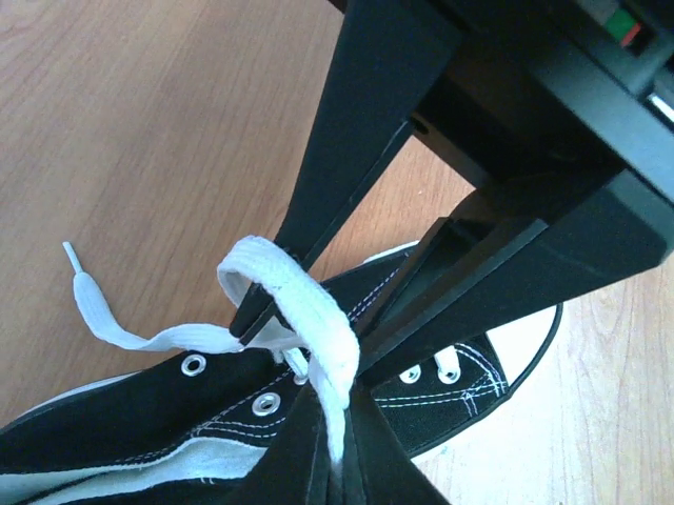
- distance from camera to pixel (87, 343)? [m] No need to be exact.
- That's 0.18 metres.
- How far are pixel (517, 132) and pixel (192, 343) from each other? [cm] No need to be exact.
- 13 centimetres
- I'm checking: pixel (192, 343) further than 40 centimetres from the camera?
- no
